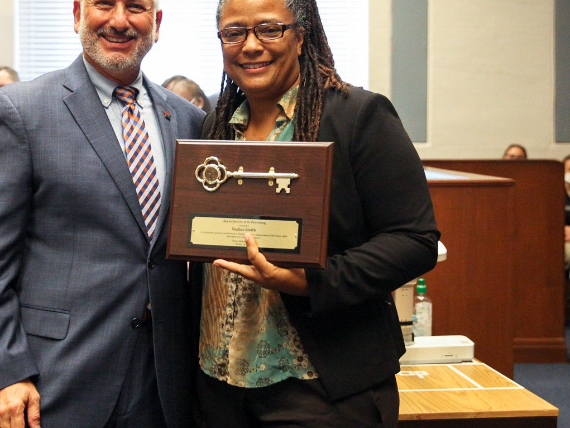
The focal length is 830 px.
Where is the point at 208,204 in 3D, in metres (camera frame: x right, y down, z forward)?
(-0.13, -0.02, 1.36)

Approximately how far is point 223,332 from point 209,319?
0.06 meters

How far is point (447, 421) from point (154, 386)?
86 cm

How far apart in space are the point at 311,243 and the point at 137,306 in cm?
38

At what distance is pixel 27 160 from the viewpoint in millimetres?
1454

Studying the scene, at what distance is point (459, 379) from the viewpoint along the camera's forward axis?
7.77 ft

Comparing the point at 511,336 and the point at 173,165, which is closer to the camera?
the point at 173,165

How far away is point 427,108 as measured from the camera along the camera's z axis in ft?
24.0

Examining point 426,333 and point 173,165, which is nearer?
point 173,165

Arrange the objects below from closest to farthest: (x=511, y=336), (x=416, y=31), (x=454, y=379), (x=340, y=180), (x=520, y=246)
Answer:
(x=340, y=180), (x=454, y=379), (x=511, y=336), (x=520, y=246), (x=416, y=31)

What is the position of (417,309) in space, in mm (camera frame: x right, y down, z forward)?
(407, 294, 2644)

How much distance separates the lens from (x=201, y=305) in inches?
61.4

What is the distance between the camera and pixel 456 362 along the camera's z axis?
2.52 meters

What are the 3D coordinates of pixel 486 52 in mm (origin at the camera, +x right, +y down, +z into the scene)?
(1733, -1401, 7299)

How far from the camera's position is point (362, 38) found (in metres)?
7.32

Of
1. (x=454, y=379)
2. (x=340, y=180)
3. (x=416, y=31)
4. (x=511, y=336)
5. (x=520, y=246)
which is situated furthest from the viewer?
(x=416, y=31)

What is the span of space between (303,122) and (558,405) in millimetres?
3324

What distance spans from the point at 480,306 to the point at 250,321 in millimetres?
1559

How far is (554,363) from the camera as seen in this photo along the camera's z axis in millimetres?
5155

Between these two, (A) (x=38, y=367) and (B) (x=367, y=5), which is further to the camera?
(B) (x=367, y=5)

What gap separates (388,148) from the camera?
1.43 metres

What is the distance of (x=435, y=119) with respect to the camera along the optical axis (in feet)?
24.0

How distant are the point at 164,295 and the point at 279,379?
26 centimetres
